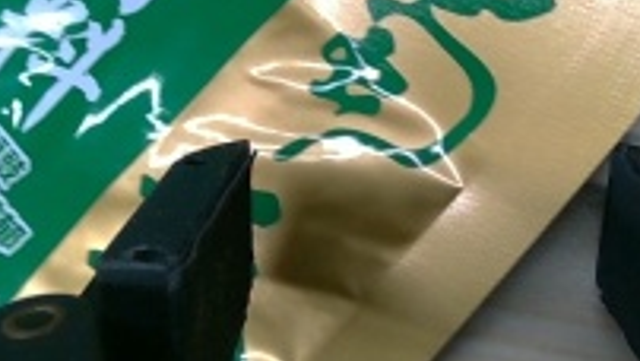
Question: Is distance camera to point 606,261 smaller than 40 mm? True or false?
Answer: False.

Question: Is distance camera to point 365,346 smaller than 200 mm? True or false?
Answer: True.

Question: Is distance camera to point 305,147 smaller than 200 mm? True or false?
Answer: True.

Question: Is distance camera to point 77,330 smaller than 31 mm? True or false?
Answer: False.

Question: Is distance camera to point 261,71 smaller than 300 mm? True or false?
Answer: True.

